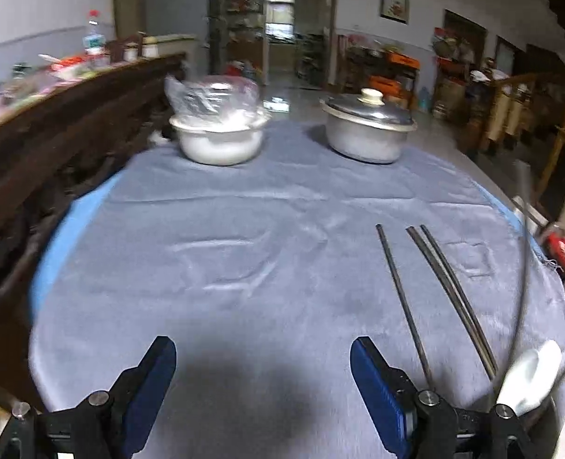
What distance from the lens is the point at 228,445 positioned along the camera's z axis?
164 mm

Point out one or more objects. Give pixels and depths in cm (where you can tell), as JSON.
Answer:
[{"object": "grey-blue fleece cloth", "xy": [261, 235], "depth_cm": 35.5}, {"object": "white ceramic spoon", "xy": [534, 376]}, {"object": "single dark chopstick", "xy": [404, 302], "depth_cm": 28.8}, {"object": "lidded aluminium pot", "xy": [366, 127], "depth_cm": 50.9}, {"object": "clear plastic bag", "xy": [214, 103]}]

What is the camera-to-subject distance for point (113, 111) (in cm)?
46.3

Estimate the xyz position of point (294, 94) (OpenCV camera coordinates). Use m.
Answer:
(0.195, -1.956, 3.813)

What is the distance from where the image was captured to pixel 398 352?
9.41 inches

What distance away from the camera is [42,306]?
9.07 inches

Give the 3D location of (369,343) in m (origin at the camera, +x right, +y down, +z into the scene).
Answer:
(0.035, 0.043, 0.102)

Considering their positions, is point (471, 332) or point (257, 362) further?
point (471, 332)

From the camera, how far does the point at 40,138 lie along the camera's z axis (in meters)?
0.28

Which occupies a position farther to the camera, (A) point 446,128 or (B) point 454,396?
(A) point 446,128

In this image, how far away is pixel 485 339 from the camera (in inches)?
9.85

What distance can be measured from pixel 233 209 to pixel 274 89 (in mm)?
4227

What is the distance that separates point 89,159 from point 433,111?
196.51 inches

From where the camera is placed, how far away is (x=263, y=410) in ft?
0.63

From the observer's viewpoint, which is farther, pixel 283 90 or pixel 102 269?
pixel 283 90

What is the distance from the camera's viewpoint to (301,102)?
11.149 feet

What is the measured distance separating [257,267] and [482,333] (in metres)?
0.28

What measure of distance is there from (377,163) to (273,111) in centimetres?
273.4
